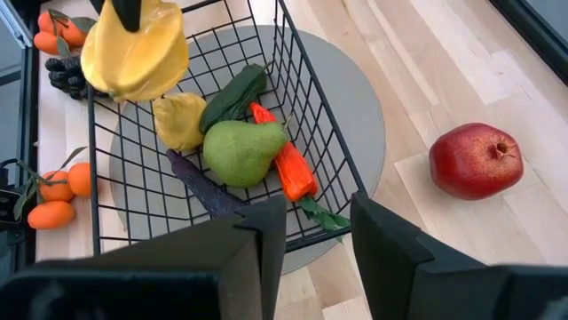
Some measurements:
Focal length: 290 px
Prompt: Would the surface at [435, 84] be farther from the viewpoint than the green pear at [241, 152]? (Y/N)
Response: Y

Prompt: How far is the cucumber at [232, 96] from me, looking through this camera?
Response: roughly 36.2 cm

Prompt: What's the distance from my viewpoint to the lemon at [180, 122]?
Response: roughly 33.3 cm

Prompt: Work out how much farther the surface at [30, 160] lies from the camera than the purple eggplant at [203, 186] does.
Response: roughly 7.6 cm

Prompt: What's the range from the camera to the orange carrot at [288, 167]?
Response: roughly 32.2 cm

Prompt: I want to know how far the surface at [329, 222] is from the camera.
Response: roughly 29.4 cm

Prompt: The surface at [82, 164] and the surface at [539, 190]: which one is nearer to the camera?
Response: the surface at [539, 190]

